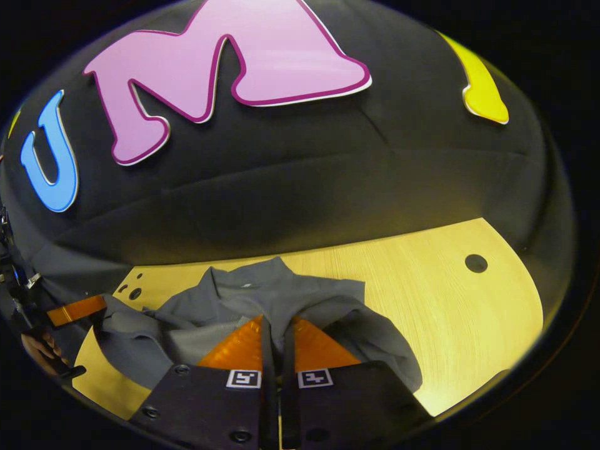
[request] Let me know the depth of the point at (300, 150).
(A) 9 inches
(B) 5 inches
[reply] (A) 9 inches
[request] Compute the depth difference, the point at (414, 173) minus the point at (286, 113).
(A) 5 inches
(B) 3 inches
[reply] (B) 3 inches
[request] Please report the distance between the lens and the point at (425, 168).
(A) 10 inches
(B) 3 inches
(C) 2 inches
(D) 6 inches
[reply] (A) 10 inches
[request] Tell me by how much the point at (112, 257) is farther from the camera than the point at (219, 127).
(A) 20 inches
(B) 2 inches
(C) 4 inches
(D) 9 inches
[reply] (D) 9 inches
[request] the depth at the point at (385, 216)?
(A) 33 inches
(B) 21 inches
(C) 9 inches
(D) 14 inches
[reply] (D) 14 inches
